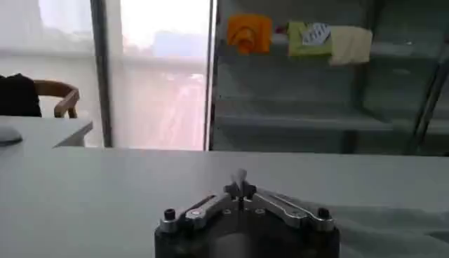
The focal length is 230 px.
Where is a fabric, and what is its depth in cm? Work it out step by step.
Location: (250, 26)
Edge pixels: (227, 34), (271, 34)
Span in pixels = 271 - 227 = 44 px
Real span ≈ 18.1 cm
Distance = focal length · real span / span in pixels = 230 · 18.1 / 44 = 94.6 cm
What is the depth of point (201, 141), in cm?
167.6
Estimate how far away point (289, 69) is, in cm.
139.1
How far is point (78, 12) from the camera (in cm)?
142.7
